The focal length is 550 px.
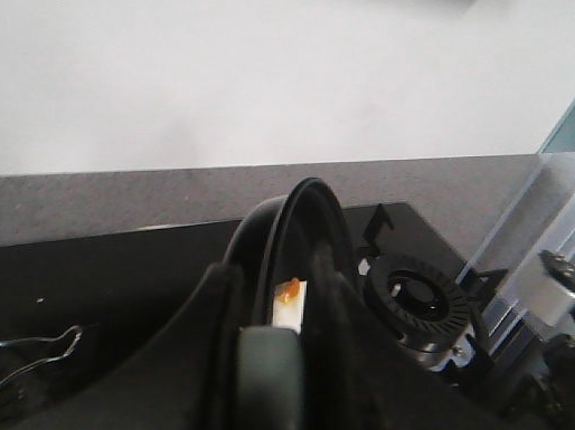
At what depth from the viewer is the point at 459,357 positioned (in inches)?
22.21

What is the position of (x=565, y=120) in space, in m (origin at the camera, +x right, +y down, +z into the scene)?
(0.526, -0.181, 1.044)

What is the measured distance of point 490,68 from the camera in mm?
833

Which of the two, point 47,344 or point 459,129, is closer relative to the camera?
point 47,344

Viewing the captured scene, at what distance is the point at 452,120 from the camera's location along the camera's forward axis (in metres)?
0.881

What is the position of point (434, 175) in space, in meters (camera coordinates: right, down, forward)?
(0.242, -0.065, 0.904)

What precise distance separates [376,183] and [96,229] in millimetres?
424

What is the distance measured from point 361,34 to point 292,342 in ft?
2.021

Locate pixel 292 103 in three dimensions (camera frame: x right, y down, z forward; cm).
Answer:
(0.6, -14.2, 68.7)

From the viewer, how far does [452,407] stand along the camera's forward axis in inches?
2.85

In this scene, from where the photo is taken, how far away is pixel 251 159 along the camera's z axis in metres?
0.724

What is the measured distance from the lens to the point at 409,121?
830 millimetres

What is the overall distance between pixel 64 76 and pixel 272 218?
40.1 cm

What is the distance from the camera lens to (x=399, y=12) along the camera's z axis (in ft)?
2.179

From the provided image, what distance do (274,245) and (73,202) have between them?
1.525 ft

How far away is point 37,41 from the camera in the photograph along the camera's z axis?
0.481 metres

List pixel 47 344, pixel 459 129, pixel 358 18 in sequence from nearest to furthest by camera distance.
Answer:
pixel 47 344 → pixel 358 18 → pixel 459 129

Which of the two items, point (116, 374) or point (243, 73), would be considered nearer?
point (116, 374)

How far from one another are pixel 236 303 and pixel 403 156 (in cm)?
81.0

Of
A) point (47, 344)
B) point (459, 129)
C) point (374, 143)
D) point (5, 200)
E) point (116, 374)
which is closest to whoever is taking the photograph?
point (116, 374)

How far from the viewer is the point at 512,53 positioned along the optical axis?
0.832m

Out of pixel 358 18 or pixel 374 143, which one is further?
pixel 374 143
